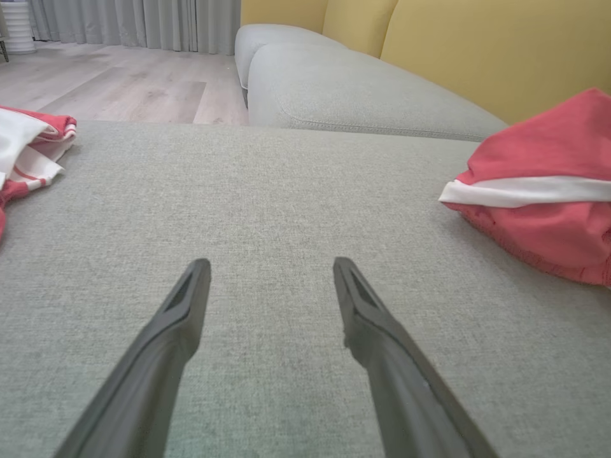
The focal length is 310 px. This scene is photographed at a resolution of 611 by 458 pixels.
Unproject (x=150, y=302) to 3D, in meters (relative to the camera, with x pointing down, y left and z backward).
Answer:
(0.037, 0.078, -0.148)

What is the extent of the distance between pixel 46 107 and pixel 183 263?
5.824 ft

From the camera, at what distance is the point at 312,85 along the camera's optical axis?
28.49 inches

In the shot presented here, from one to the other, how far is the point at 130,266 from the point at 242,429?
10.4 cm

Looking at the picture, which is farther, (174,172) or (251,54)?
(251,54)

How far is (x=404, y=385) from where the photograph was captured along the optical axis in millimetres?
64

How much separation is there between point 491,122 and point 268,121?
48.3 centimetres

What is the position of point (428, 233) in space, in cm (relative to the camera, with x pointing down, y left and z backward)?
(0.3, -8.6, -23.0)

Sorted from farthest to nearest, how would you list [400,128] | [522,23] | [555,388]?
[522,23], [400,128], [555,388]

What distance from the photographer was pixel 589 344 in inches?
7.04

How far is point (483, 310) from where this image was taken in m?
0.18

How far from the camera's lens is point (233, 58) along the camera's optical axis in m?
3.08

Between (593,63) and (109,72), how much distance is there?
8.138 ft

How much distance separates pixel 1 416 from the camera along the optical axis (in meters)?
0.10

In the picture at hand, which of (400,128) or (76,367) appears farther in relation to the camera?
(400,128)

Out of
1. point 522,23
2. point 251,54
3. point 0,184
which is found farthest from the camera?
point 251,54

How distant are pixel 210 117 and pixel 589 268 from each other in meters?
1.60

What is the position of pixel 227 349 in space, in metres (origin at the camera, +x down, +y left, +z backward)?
(0.056, 0.036, -0.138)

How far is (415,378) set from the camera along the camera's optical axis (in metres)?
0.07

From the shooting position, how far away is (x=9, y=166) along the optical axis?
0.20 metres

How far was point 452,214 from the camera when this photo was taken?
256mm

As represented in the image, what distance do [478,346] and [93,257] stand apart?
0.21 meters
